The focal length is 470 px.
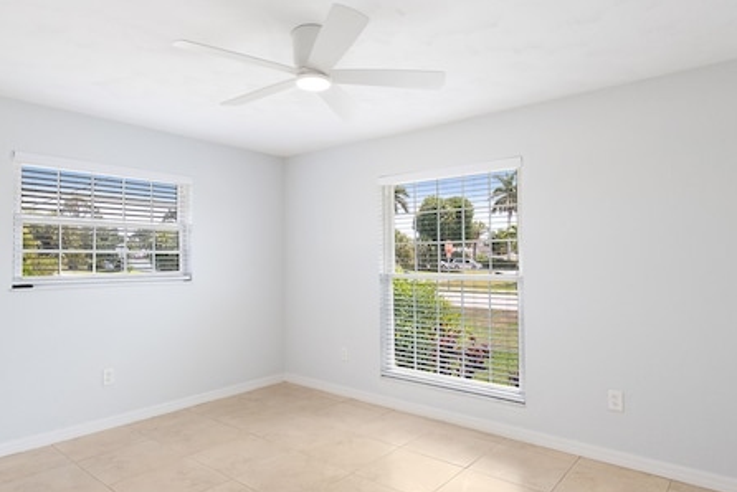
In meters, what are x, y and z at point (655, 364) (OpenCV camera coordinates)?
(1.73, 0.72, 2.81)

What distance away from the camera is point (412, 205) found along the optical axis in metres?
4.13

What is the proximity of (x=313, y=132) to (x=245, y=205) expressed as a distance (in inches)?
43.7

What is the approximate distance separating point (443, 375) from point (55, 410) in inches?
115

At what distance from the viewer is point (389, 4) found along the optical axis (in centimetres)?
203

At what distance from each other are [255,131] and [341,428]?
2.53 metres

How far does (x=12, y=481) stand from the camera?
2.71 metres

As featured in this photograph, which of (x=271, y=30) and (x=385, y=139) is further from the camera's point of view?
(x=385, y=139)

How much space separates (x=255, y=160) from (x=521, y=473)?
361 cm

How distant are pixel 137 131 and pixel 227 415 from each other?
2.46 metres

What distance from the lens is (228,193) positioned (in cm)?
450

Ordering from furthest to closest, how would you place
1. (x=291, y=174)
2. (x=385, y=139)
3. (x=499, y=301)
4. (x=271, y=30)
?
1. (x=291, y=174)
2. (x=385, y=139)
3. (x=499, y=301)
4. (x=271, y=30)

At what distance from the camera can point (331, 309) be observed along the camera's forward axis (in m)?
4.58

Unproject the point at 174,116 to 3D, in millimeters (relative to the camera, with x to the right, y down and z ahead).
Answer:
(-1483, -988, 3585)

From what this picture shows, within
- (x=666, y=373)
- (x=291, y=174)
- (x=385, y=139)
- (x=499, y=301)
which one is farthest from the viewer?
(x=291, y=174)

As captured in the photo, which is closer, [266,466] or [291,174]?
[266,466]

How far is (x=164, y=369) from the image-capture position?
3.98m

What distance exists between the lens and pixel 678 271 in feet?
9.01

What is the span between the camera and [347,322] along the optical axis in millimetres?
4446

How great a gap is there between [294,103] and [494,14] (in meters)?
1.57

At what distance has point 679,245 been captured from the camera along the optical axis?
9.01 ft

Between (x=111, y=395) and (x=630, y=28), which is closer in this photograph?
(x=630, y=28)

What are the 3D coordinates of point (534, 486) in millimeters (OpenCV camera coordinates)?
(951, 1379, 2656)
